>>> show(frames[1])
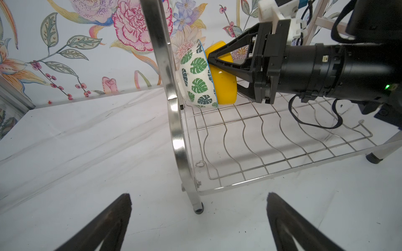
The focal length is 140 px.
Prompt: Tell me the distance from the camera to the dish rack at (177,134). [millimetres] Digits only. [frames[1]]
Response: 132

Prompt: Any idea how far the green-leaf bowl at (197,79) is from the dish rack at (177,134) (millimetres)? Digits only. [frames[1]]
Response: 113

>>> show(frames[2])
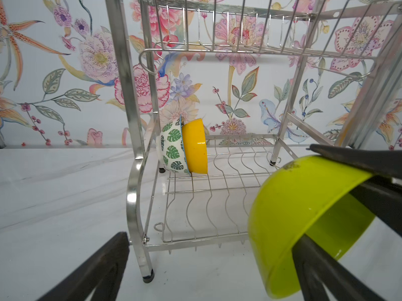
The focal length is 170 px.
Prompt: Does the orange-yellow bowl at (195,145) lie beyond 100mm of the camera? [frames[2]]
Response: Yes.

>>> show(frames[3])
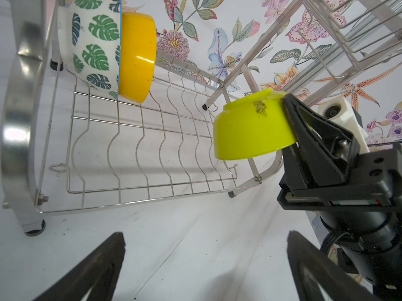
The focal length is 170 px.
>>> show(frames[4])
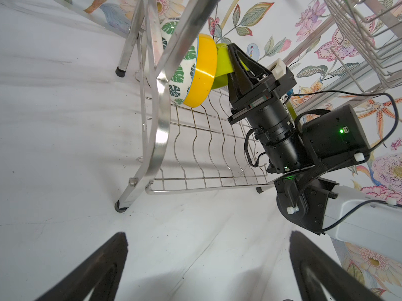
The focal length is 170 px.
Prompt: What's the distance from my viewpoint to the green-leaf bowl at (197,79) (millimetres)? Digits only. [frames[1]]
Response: 218

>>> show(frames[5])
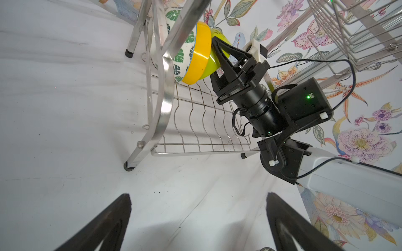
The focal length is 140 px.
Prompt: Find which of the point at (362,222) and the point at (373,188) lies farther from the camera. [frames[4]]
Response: point at (373,188)

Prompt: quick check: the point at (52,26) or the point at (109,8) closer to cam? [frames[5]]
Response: point at (52,26)

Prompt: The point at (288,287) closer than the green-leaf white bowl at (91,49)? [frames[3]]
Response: No.

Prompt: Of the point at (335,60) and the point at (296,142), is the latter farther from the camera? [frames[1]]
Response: Yes.

